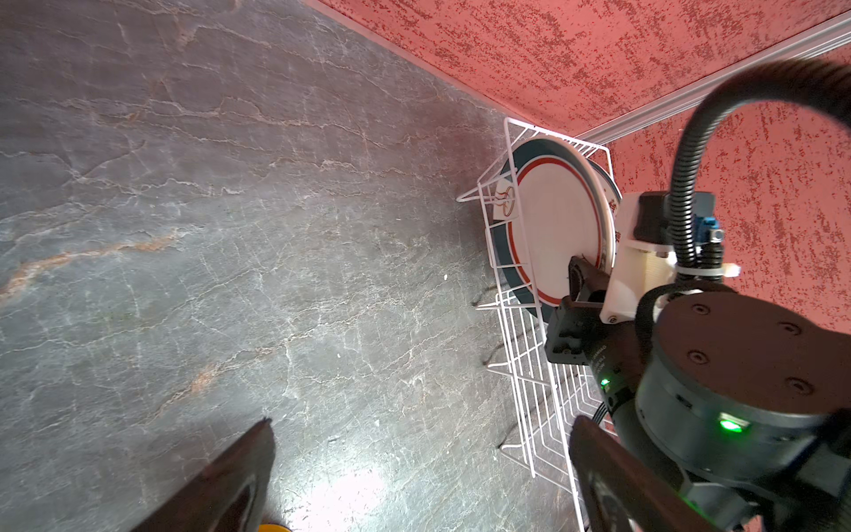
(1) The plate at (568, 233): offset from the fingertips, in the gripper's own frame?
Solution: 163 millimeters right; 30 millimeters down; 242 millimeters forward.
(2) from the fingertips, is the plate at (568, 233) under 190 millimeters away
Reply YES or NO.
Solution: NO.
